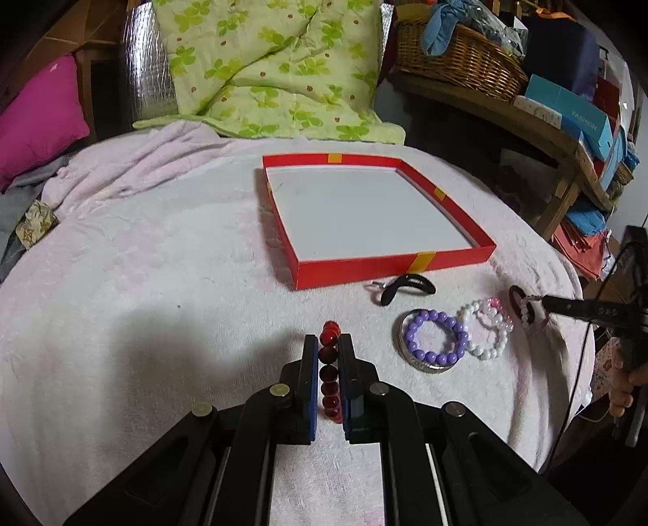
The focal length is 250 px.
Operator: Who's farther from the camera here, the surface at column 173, row 231 or the surface at column 215, row 277? Reply in plain English.
Robot: The surface at column 173, row 231 is more distant.
Operator: what is distance of the surface at column 412, row 114 to the camera
Reply in plain English.
Robot: I'd say 92.6 cm.
Operator: is the camera less than 60 cm away from the surface at column 442, row 215
Reply YES or NO.
Robot: YES
Operator: Compare the surface at column 159, row 123 with the surface at column 323, row 195: which one is closer to the camera? Reply in plain English.
Robot: The surface at column 323, row 195 is closer.
